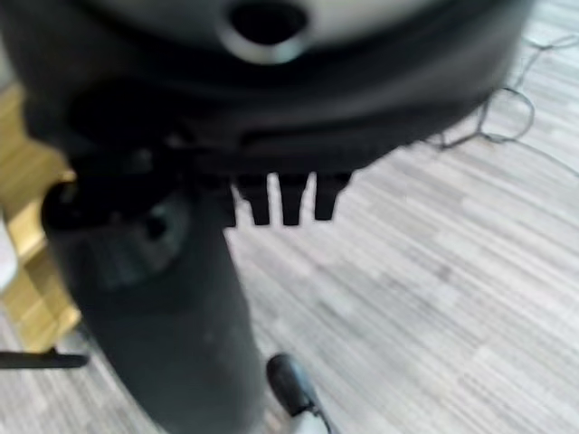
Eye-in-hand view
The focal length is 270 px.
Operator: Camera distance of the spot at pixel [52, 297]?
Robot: I'd estimate 523 mm.
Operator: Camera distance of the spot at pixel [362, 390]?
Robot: I'd estimate 473 mm.
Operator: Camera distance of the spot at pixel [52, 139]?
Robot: I'd estimate 65 mm.
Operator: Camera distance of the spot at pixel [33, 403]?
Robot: I'd estimate 565 mm.
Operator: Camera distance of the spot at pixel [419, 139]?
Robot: I'd estimate 60 mm.
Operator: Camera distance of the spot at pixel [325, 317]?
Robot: I'd estimate 536 mm.
